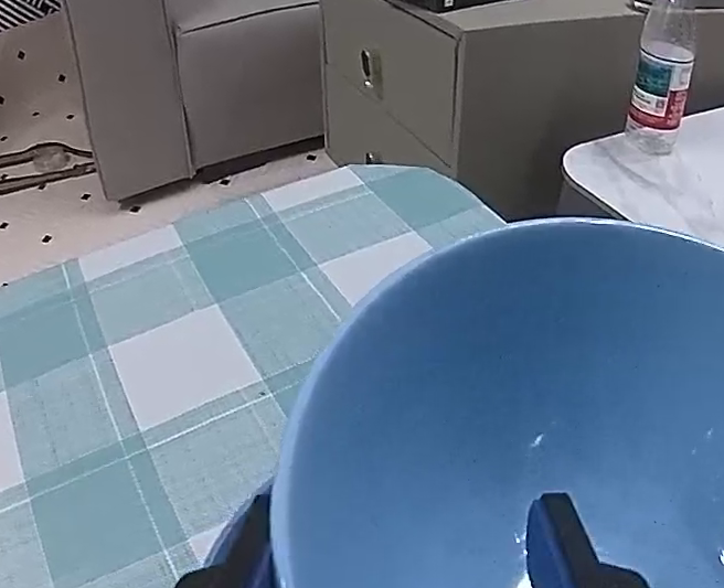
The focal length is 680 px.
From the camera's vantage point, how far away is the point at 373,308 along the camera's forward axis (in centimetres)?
14.4

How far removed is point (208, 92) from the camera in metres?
1.25

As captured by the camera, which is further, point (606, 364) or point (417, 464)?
point (606, 364)

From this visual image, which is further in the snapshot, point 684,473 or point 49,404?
point 49,404

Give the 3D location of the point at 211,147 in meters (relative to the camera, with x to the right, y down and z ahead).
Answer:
(-0.309, -0.300, 1.336)

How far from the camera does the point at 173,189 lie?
1390 millimetres

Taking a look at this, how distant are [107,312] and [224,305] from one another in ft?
0.27

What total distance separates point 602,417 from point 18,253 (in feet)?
4.33

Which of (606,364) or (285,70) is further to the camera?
(285,70)

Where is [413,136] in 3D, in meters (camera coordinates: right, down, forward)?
(0.067, -0.212, 0.889)

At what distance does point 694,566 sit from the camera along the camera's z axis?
0.17 metres

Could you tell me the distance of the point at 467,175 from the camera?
32.39 inches

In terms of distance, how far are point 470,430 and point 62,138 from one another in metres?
1.69

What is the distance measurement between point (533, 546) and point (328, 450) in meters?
0.04

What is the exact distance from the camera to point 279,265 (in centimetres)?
46.4

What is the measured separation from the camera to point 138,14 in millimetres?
1086

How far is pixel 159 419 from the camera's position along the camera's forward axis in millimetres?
368
